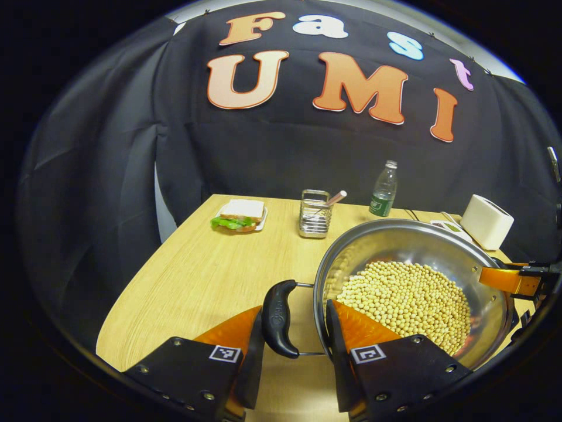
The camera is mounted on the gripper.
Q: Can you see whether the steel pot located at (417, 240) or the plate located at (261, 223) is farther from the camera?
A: Probably the plate.
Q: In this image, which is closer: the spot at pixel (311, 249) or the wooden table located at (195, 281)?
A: The wooden table located at (195, 281) is closer.
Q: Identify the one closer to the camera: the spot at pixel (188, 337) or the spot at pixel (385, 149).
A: The spot at pixel (188, 337) is closer.
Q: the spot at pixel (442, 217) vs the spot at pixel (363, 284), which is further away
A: the spot at pixel (442, 217)
